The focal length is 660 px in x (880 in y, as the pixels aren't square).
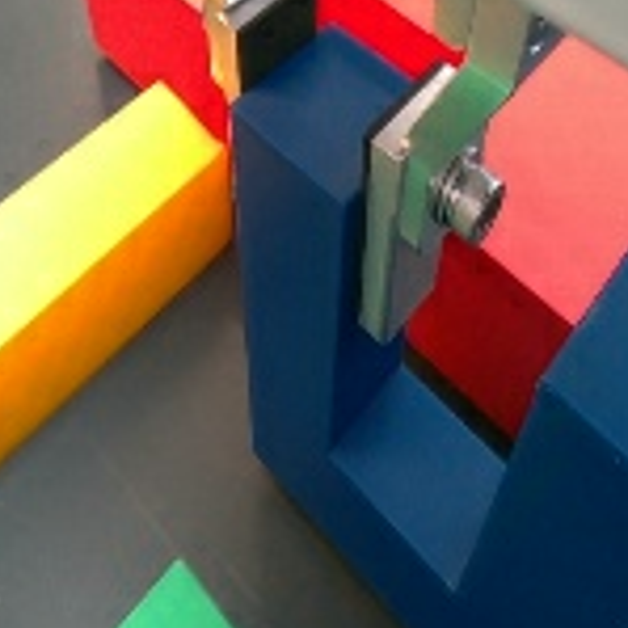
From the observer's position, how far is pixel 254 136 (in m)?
0.139

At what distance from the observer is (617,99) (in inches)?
8.83

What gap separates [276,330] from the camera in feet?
0.567

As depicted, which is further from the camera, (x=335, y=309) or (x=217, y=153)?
(x=217, y=153)

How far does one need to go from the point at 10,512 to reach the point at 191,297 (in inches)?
3.30

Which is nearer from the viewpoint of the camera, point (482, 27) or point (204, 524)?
point (482, 27)

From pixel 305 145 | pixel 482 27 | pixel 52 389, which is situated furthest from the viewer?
pixel 52 389

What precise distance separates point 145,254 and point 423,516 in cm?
11.1

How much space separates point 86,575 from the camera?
194mm

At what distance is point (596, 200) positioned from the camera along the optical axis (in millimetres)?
201

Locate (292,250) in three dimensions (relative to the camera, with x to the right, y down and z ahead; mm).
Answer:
(-5, -10, 148)

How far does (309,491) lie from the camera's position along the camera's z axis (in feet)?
0.660

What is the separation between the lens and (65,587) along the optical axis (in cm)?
19.1

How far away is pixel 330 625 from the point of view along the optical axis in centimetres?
19.1

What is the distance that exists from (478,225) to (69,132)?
0.214m

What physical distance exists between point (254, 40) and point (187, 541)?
11.7 centimetres

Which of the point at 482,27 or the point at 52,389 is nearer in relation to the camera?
the point at 482,27

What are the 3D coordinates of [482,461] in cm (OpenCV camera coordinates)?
(4.8, 3.2, 18.6)

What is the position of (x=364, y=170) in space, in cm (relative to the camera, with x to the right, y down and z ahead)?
(1.0, -2.0, 12.7)

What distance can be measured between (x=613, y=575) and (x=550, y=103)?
5.41 inches

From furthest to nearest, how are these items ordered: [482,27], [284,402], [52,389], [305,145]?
[52,389] > [284,402] > [305,145] > [482,27]

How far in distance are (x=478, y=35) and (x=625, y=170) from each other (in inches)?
4.53

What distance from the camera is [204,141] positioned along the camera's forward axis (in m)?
0.229
